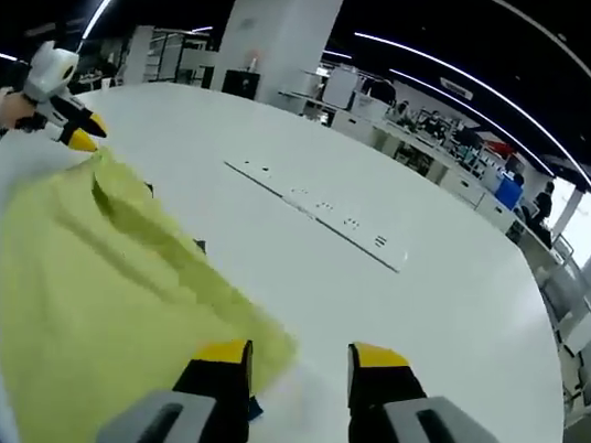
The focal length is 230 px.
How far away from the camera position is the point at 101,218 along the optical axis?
0.17 m

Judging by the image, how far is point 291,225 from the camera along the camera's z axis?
0.26 metres

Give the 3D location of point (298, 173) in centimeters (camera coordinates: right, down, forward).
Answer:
(0.5, -8.1, 38.6)

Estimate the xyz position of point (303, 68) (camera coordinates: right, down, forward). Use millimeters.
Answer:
(104, -2020, 2583)

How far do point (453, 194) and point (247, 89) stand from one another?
233.2 cm

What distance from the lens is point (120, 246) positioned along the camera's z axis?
0.516 feet

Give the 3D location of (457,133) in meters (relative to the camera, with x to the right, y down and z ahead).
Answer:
(3.895, -2.190, 4.349)

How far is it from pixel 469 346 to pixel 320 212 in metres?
0.25

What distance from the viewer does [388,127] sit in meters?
2.23

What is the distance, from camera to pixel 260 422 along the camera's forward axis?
0.09 meters

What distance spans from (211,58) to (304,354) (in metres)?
3.58

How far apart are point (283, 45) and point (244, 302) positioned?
289.4 cm

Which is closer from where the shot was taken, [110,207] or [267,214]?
[110,207]

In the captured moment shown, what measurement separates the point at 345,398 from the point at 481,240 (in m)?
0.53

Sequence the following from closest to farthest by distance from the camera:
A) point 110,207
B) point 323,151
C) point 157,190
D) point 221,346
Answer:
point 221,346 < point 110,207 < point 157,190 < point 323,151

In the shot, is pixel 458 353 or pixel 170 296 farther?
pixel 458 353

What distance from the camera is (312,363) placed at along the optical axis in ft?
0.44

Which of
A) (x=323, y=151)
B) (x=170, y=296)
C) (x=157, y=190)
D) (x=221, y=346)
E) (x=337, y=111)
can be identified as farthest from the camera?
(x=337, y=111)

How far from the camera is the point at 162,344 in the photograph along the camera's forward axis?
11.1 cm

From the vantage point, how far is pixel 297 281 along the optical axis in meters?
0.19

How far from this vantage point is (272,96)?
2.48 m

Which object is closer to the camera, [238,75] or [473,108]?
[238,75]

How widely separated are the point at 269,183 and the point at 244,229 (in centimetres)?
11.5
